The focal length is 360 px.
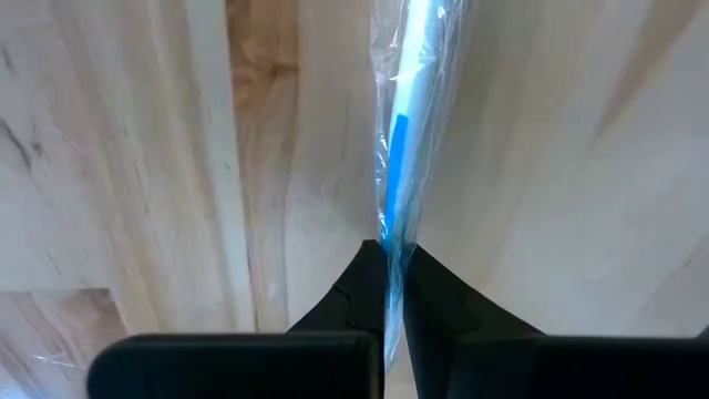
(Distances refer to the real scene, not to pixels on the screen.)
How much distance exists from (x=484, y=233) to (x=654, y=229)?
3.06 inches

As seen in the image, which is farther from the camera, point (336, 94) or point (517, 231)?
point (517, 231)

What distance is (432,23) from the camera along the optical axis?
8.3 cm

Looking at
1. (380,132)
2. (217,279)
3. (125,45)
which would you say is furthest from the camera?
(217,279)

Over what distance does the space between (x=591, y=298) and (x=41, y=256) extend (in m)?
0.214

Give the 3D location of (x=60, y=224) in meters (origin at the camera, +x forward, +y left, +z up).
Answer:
(0.100, 0.083, -0.006)

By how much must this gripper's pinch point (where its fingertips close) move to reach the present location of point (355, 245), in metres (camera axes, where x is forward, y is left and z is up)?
(0.013, 0.011, 0.004)

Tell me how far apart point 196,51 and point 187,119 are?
17 mm

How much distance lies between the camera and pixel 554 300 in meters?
0.163

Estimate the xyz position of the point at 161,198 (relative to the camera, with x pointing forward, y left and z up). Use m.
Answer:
(0.101, 0.055, 0.001)

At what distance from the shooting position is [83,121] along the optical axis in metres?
0.085

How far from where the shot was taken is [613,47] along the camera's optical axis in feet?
0.320

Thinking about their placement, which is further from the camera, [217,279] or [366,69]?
[217,279]

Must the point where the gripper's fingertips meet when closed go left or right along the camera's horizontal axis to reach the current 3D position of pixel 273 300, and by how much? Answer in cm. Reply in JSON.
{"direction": "left", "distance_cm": 4.1}

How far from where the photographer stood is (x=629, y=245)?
0.149m

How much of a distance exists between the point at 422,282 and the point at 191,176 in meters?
0.068

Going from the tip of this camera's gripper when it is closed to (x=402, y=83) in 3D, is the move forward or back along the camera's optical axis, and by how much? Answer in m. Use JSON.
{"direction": "back", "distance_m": 0.020}

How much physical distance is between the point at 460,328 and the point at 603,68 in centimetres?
8.9

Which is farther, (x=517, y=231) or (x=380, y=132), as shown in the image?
(x=517, y=231)

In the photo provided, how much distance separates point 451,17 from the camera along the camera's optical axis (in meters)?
0.086

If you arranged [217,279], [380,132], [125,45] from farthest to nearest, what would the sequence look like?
1. [217,279]
2. [380,132]
3. [125,45]

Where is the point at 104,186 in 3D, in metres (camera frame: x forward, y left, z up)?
(0.096, 0.068, 0.004)

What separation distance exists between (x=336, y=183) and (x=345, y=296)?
1.72 inches

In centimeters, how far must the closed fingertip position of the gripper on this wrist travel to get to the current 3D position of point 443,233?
2.8

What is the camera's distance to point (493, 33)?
0.090 meters

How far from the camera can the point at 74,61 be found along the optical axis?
0.257 feet

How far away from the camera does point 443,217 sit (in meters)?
0.122
